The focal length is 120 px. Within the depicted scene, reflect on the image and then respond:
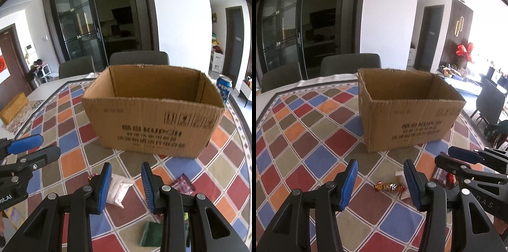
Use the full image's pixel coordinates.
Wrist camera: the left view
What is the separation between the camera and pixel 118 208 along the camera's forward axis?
0.19 m

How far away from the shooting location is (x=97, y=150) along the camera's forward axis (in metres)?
0.29

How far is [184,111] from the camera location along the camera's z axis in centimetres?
14.8

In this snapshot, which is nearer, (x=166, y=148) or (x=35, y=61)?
(x=166, y=148)

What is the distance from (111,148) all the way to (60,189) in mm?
165

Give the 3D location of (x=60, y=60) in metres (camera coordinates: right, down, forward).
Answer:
(-1.064, -1.088, 1.529)

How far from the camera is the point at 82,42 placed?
1347mm

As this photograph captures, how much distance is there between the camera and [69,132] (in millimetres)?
354

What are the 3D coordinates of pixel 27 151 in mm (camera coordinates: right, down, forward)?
(-363, 87, 320)

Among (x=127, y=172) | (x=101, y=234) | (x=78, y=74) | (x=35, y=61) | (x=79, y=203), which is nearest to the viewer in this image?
(x=79, y=203)

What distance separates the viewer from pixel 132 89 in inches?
12.07

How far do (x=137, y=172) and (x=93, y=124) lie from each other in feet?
0.44

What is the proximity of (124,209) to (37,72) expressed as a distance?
234.2 centimetres

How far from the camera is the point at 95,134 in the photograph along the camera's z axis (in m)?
0.33

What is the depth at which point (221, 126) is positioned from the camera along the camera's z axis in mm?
280

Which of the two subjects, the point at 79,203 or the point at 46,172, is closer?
the point at 79,203

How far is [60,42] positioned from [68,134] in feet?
6.24
